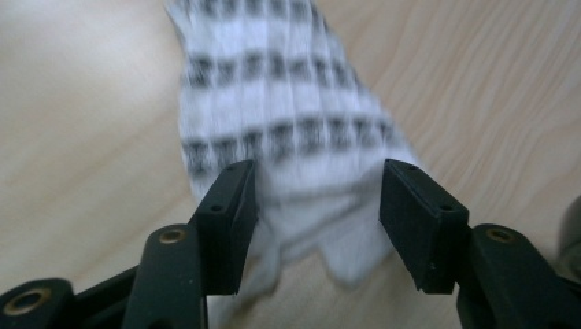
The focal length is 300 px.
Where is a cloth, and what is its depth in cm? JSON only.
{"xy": [288, 137], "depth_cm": 11.8}
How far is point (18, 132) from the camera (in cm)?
12.8
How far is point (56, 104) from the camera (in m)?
0.136
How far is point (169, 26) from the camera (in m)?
0.169
